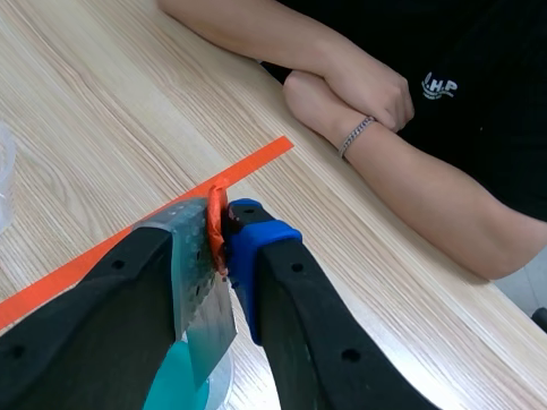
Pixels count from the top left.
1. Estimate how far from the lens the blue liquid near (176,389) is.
35.7 cm
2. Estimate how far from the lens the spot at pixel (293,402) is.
7.7 cm
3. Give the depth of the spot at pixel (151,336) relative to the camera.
9.5 cm
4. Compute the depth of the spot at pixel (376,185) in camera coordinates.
52.1 cm
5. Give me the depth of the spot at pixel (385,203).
52.9 cm
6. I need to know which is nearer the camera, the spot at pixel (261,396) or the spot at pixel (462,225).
The spot at pixel (261,396)
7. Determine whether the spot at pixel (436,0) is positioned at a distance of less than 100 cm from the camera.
Yes
